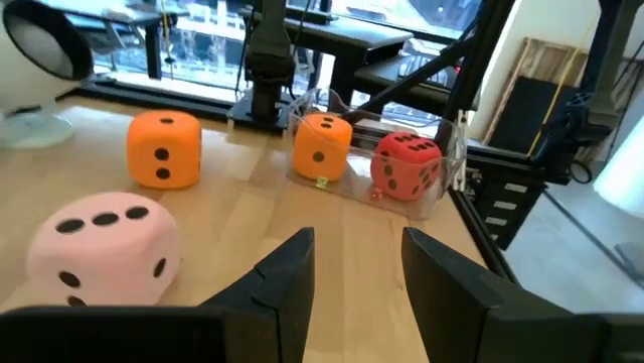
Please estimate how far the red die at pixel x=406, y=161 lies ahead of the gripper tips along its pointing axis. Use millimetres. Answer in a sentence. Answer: The remaining forward travel before the fingers are even with the red die at pixel x=406, y=161 is 362 millimetres.
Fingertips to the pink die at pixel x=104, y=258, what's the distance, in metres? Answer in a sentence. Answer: Distance from the claw tips to the pink die at pixel x=104, y=258 is estimated at 0.204 metres.
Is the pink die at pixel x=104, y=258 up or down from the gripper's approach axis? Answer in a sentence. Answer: In the gripper's own frame, the vertical direction toward the pink die at pixel x=104, y=258 is down.
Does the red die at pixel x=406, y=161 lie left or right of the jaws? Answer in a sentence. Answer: Measured against the claw, the red die at pixel x=406, y=161 lies right.
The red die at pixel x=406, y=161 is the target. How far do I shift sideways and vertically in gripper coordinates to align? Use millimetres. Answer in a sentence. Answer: To line the gripper up with the red die at pixel x=406, y=161 in its own frame, it should move 107 millimetres to the right and 74 millimetres down.
